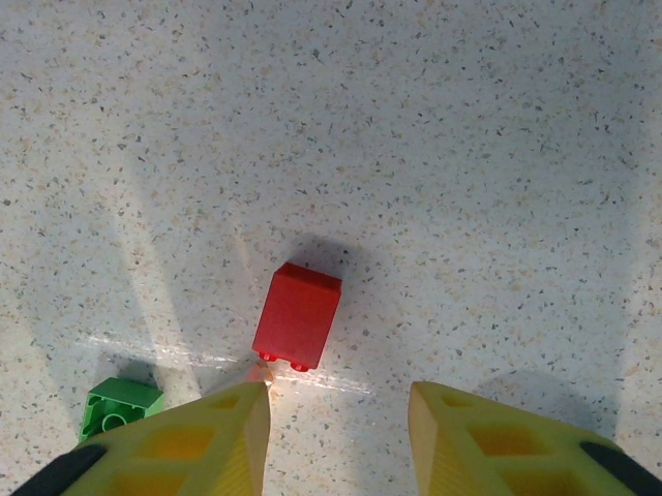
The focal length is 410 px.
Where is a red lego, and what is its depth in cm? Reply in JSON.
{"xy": [297, 315], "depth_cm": 18.3}
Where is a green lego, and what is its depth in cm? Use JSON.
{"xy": [119, 403], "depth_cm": 21.0}
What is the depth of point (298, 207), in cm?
20.9
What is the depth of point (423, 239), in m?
0.208
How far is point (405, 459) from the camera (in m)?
0.222
